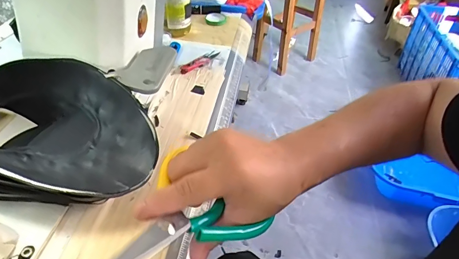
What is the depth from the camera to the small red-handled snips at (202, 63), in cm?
67.4
